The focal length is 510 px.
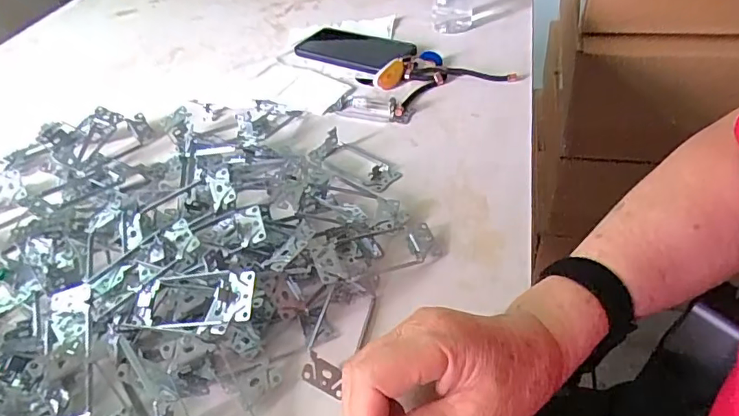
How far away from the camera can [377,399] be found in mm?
260

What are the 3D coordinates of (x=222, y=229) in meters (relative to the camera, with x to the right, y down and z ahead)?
(-0.125, 0.018, 0.432)

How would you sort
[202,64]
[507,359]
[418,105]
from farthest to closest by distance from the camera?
[202,64]
[418,105]
[507,359]

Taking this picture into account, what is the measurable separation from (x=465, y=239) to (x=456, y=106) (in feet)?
0.662

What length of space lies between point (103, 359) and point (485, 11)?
2.127 feet

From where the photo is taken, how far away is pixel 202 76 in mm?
689

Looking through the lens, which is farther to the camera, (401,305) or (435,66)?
(435,66)

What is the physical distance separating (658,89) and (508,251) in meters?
0.550

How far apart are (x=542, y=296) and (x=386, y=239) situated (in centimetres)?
14.7

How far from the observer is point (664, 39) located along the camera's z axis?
0.761 metres

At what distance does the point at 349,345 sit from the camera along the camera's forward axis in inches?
14.50

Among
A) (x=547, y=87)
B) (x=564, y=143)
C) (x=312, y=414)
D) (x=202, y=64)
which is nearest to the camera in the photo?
(x=312, y=414)

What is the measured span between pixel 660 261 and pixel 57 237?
46.2cm

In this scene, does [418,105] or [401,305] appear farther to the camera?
[418,105]

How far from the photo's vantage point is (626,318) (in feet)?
1.056

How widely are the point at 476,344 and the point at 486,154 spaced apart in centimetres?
27.3

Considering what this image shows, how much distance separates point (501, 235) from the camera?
16.79 inches

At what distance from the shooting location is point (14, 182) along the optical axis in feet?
1.748

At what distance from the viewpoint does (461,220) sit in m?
0.444

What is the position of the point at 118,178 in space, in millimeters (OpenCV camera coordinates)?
(-252, -29, 511)

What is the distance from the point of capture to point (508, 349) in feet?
0.909

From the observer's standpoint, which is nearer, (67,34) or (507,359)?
(507,359)

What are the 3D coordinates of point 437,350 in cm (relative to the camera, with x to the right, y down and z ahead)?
(3.5, 7.4, 26.5)
